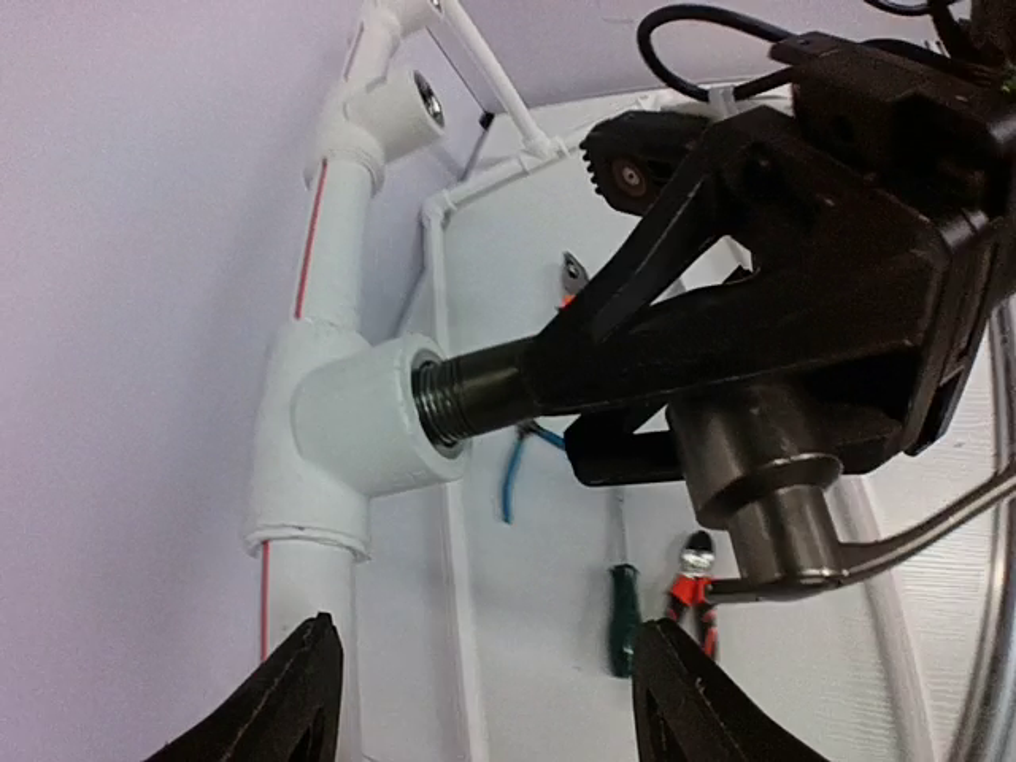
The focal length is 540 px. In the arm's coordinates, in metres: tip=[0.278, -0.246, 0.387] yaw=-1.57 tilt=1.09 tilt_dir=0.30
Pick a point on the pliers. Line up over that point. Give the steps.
Pliers: at (689, 588)
Spot straight below the gripper: (719, 657)
Error right in the picture ≈ -0.017 m
Error up in the picture ≈ 0.062 m
Picture right, in the arm's axes = (cos(yaw), sin(yaw)) = (cos(-1.57), sin(-1.57)) = (0.001, -1.000)
Picture up, in the arm's axes = (-sin(yaw), cos(yaw)) = (1.000, 0.001)
Move = error right × picture right + error up × picture up = -0.017 × (0.001, -1.000) + 0.062 × (1.000, 0.001) = (0.062, 0.017) m
New position = tip + move = (0.278, -0.246) + (0.062, 0.017) = (0.340, -0.229) m
Length of the move = √(0.062² + 0.017²) = 0.064 m
Lined up already (within 0.02 m)? 0.064 ≥ 0.02, so no
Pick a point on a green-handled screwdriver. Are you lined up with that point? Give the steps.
Green-handled screwdriver: at (626, 618)
Spot straight below the gripper: (719, 657)
Error right in the picture ≈ -0.072 m
Error up in the picture ≈ 0.043 m
Picture right, in the arm's axes = (cos(yaw), sin(yaw)) = (cos(-1.57), sin(-1.57)) = (0.001, -1.000)
Picture up, in the arm's axes = (-sin(yaw), cos(yaw)) = (1.000, 0.001)
Move = error right × picture right + error up × picture up = -0.072 × (0.001, -1.000) + 0.043 × (1.000, 0.001) = (0.043, 0.072) m
New position = tip + move = (0.278, -0.246) + (0.043, 0.072) = (0.321, -0.174) m
Length of the move = √(0.043² + 0.072²) = 0.084 m
Lined up (within 0.02 m)? 0.084 ≥ 0.02, so no
